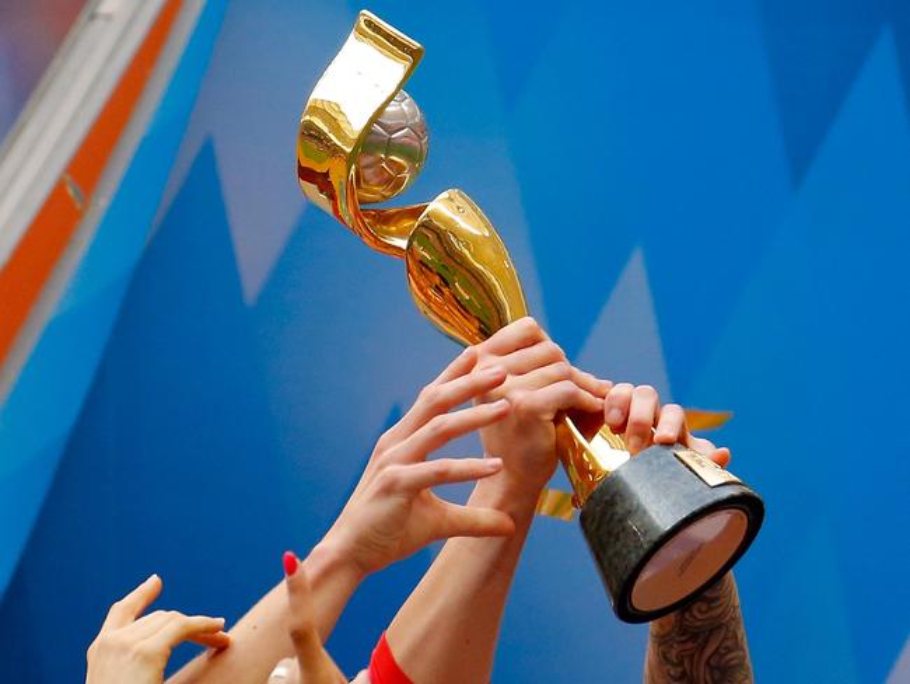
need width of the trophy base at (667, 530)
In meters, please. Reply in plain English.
The trophy base at (667, 530): about 0.11 m.
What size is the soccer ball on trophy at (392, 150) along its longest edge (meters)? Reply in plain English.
Maybe 0.09 m.
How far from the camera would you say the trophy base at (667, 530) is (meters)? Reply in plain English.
Estimated at 1.36 m.
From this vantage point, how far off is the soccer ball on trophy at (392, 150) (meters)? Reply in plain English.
That's 1.61 m.
